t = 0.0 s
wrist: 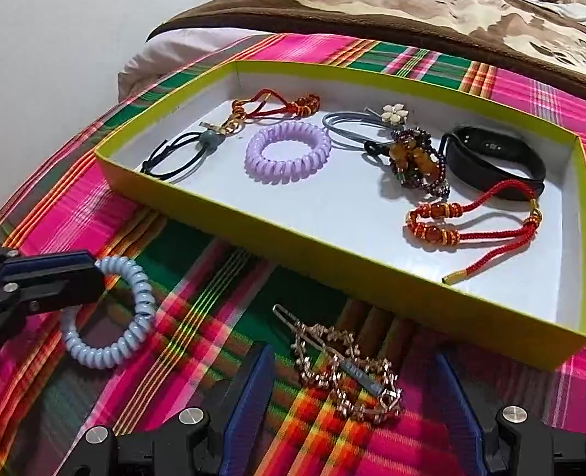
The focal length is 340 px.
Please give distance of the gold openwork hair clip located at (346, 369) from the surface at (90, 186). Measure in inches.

That's roughly 9.1 inches.

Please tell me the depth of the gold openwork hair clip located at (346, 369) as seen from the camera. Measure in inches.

Depth: 4.5 inches.

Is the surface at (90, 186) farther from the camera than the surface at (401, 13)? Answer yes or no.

No.

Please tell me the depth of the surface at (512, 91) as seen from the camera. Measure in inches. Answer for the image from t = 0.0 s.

The depth is 10.0 inches.

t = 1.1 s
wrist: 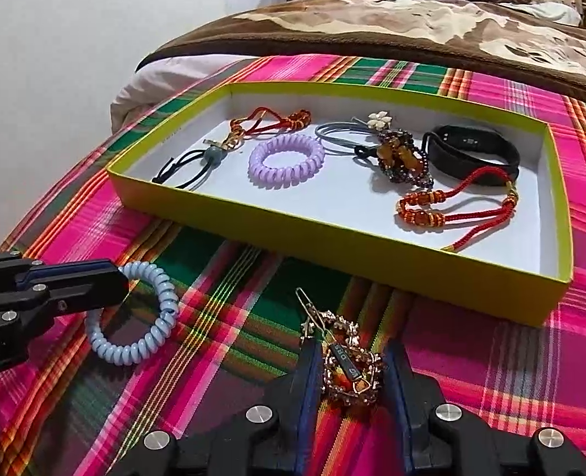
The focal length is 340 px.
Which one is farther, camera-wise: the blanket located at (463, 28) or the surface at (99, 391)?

That's the blanket located at (463, 28).

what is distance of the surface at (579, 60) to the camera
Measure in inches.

It's 24.8 inches away.

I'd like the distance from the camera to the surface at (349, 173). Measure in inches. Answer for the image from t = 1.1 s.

Somewhere near 8.2 inches.

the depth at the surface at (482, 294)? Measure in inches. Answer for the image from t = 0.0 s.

That's 4.9 inches.

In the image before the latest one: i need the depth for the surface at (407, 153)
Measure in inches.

Maybe 6.3 inches.

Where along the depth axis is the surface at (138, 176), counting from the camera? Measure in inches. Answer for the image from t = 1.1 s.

9.5 inches.

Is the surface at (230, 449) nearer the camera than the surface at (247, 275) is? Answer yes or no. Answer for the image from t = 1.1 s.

Yes.

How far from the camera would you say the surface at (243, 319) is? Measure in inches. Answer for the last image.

Looks like 5.9 inches.

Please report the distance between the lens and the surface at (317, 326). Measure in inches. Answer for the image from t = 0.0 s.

Depth: 5.0 inches.

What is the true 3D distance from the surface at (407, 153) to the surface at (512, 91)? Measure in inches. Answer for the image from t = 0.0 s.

I get 7.9 inches.

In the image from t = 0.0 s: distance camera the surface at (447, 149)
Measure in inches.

6.9 inches, roughly.

